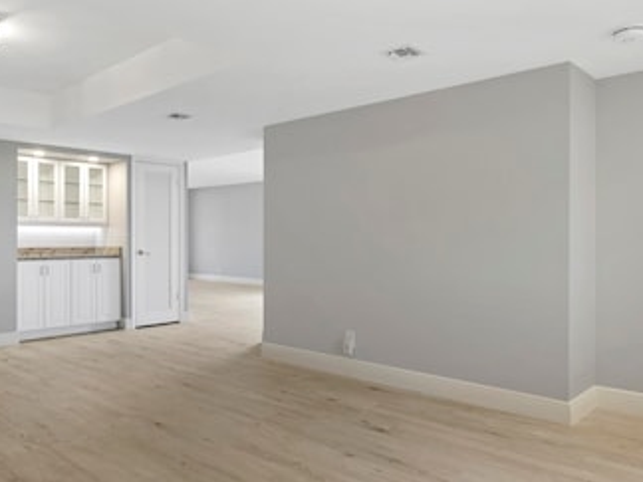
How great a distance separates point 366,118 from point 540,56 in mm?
1615

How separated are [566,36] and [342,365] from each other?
3.10m

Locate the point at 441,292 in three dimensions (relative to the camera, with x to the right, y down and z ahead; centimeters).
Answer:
(92, 39, 417)

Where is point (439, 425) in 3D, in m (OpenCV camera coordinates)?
(0.76, 1.19, 3.53)

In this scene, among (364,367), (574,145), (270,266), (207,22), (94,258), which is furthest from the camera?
(94,258)

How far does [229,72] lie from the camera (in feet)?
12.7

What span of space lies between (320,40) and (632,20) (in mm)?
1692

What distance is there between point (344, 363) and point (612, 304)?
220 centimetres

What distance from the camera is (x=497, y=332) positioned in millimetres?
3847

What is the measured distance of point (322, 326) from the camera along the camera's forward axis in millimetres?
5060

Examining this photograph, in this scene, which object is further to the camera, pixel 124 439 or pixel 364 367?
pixel 364 367

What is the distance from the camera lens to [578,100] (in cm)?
364

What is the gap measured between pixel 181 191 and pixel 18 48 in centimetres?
395

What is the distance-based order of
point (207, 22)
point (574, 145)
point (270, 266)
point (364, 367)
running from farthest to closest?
point (270, 266), point (364, 367), point (574, 145), point (207, 22)

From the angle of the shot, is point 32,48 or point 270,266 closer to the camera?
point 32,48

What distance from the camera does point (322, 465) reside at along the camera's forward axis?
2941 millimetres

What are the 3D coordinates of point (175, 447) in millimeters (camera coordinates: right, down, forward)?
(-830, 1184, 3205)

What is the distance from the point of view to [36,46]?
13.5 feet

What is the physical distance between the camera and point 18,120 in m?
5.41

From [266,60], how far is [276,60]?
6 cm

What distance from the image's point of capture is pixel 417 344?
4317mm

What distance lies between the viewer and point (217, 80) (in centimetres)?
406

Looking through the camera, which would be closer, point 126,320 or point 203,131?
point 203,131
